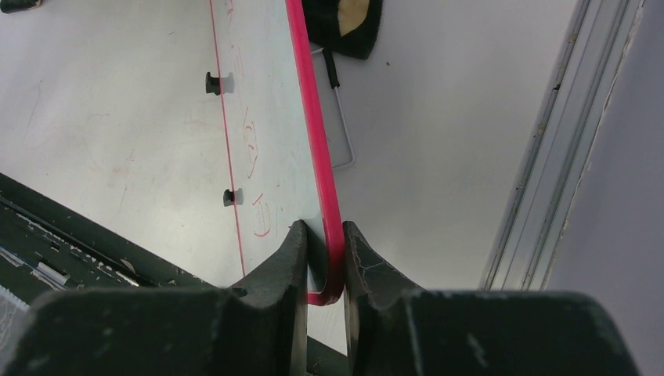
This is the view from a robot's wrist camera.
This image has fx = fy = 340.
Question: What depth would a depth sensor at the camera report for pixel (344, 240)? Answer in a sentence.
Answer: I'd estimate 12.1 cm.

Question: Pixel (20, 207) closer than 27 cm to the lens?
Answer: Nope.

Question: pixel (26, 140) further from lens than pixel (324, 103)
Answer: Yep.

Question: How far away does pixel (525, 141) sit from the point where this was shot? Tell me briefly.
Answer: Roughly 34.2 cm.

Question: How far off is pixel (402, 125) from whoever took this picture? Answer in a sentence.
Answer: I'd say 38.2 cm.

